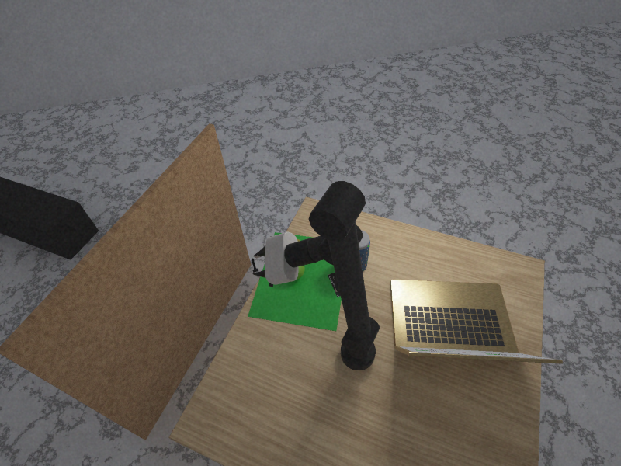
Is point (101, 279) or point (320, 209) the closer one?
point (320, 209)

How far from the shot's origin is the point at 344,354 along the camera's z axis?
3.388 ft

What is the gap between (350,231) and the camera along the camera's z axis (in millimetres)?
673

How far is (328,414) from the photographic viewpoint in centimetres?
97.2

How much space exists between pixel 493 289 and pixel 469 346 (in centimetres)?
21.3

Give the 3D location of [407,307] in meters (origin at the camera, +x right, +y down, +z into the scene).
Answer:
(0.288, 0.219, 1.140)

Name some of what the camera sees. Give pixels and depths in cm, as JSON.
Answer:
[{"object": "laptop", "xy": [454, 321], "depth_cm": 110.5}]

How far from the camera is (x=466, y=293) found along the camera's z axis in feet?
3.81

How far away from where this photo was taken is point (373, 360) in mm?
1050

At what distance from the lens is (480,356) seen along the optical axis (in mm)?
857

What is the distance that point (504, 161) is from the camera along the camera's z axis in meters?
2.51

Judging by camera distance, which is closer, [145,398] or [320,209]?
[320,209]

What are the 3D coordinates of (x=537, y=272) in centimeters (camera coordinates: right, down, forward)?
(71.6, 12.6, 121.5)

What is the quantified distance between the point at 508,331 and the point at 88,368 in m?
1.21

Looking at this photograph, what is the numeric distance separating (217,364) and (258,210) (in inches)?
52.91

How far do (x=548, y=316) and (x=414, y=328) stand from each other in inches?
43.54

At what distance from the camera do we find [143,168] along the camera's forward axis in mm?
2592

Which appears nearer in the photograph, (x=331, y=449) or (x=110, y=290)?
(x=331, y=449)
